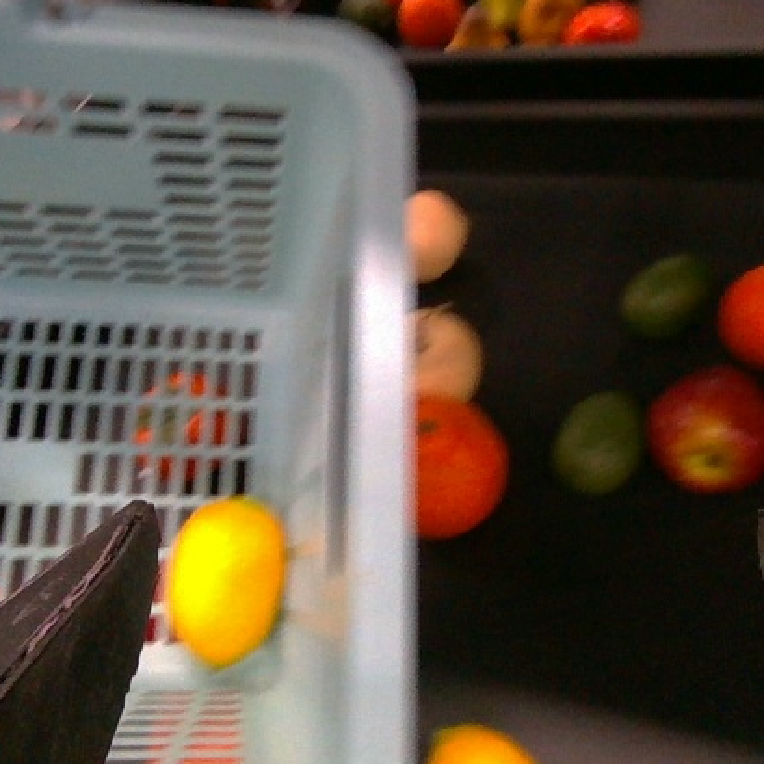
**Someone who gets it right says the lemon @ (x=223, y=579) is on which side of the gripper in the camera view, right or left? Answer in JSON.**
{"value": "left"}

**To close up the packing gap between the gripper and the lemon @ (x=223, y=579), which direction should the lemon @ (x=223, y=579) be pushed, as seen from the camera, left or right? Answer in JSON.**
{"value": "right"}

